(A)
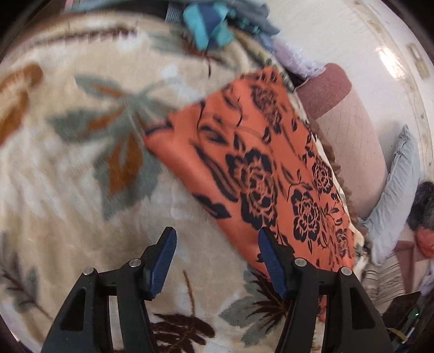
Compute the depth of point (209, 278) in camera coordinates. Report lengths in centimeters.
12.5cm.
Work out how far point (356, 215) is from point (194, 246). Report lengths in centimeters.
51.8cm.
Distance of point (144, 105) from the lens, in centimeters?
14.1cm.
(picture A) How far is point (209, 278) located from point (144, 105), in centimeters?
17.0cm.
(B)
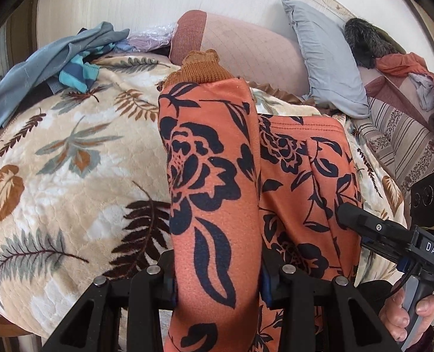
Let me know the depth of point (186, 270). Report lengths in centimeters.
7.2cm.
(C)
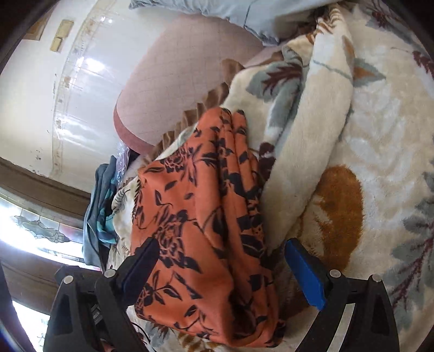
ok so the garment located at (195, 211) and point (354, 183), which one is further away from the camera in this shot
The garment located at (195, 211).
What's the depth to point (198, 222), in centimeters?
13.8cm.
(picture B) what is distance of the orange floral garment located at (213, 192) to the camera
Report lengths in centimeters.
8.2cm.
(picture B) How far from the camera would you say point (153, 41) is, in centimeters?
50.3cm.
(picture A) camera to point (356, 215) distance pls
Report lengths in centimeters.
37.6cm.
